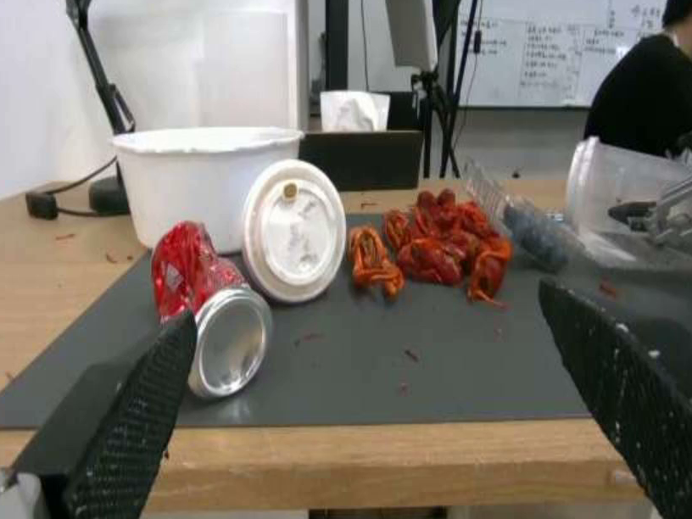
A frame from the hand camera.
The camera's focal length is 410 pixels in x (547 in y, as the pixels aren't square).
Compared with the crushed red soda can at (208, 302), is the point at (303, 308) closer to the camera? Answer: Nope.
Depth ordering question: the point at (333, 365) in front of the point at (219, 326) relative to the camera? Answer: Nope.
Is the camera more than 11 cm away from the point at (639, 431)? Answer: Nope.
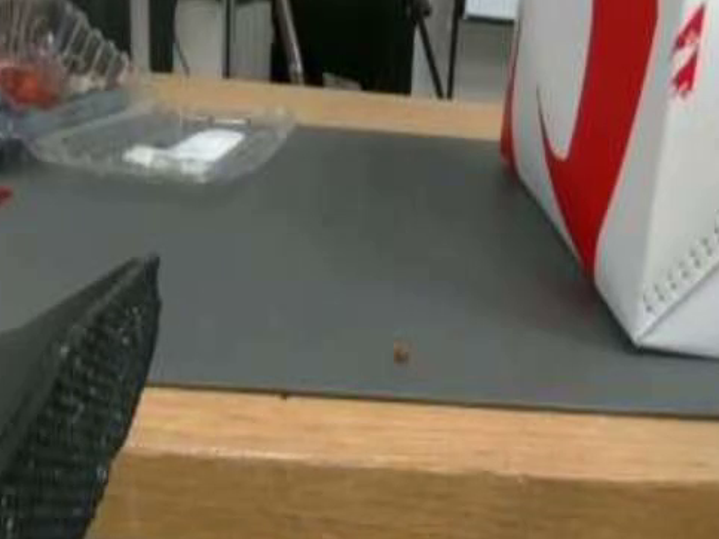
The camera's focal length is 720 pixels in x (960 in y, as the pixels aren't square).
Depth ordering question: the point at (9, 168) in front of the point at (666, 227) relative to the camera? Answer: Nope.
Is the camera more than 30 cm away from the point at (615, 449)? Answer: Nope.
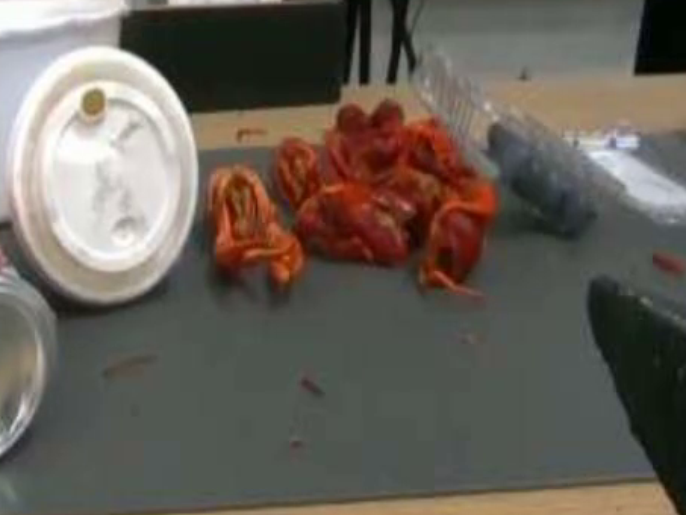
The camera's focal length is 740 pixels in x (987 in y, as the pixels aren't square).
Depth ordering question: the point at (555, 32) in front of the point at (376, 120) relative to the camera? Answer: Nope.
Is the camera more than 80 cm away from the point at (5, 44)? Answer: Nope.
